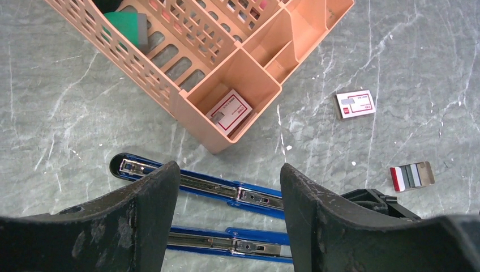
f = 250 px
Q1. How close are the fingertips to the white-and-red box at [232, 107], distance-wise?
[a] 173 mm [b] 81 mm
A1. [a]

